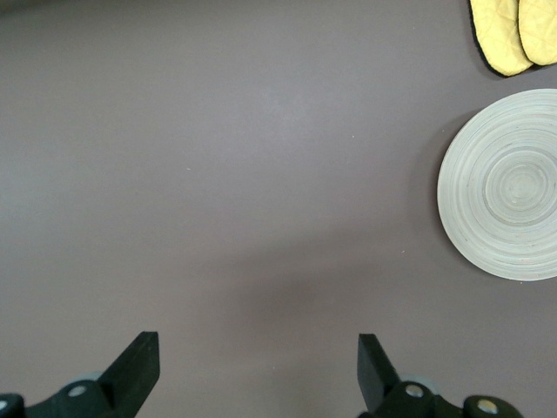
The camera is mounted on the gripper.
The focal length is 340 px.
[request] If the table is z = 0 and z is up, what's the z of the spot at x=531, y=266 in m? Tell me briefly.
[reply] It's 0.019m up.
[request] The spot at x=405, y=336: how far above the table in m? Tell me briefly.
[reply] It's 0.000m up.
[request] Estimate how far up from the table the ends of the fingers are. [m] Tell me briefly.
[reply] The tips are 0.416m up.
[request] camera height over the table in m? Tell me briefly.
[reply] It's 0.570m up.
